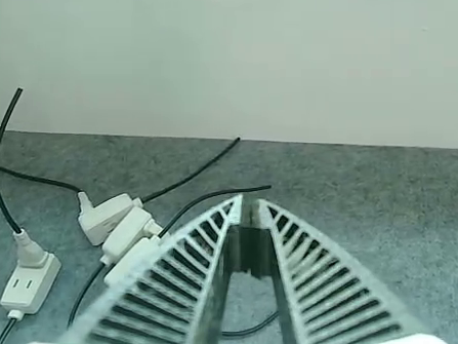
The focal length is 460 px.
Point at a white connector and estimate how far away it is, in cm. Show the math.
Pixel: (30, 282)
Edge pixels: (24, 313), (38, 245)
Span in the image = √((38 - 24)² + (313 - 245)²) = 69 px
True span ≈ 5.6 cm
Depth = focal length · true span / span in the image = 460 · 5.6 / 69 = 37.3 cm
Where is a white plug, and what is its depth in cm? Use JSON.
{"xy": [137, 224], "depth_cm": 42.2}
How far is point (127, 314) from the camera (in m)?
0.086
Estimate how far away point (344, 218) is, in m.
0.457
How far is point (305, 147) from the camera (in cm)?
52.0
